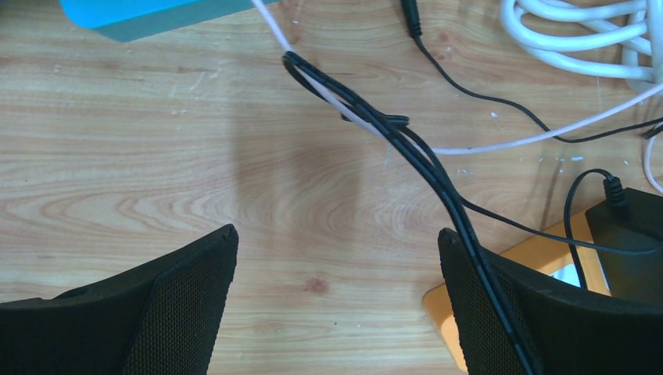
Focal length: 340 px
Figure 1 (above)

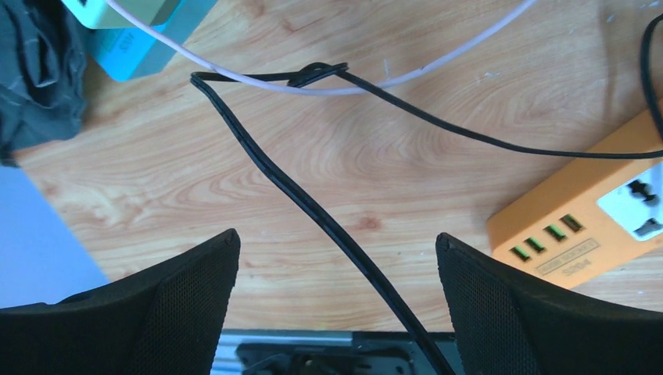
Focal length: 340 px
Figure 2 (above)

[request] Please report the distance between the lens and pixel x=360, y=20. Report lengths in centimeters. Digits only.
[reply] 18
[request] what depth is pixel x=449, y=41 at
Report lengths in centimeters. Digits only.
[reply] 18
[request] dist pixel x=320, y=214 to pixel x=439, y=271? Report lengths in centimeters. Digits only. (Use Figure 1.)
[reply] 9
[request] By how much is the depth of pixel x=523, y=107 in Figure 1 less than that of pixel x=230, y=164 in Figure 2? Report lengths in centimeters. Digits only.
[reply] 5
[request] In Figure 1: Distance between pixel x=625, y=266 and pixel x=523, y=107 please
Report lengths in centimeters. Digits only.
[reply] 11
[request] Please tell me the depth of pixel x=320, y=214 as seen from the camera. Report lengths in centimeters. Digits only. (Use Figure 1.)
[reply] 22
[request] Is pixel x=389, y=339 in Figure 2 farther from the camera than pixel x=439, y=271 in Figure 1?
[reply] yes
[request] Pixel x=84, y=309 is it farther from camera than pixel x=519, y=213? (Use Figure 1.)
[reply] no
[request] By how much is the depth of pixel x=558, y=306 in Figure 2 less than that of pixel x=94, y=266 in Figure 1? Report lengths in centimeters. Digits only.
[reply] 15
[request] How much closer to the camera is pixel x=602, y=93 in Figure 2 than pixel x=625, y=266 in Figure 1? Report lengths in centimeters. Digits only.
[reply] 3
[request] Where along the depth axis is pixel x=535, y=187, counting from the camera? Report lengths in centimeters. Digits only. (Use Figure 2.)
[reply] 20
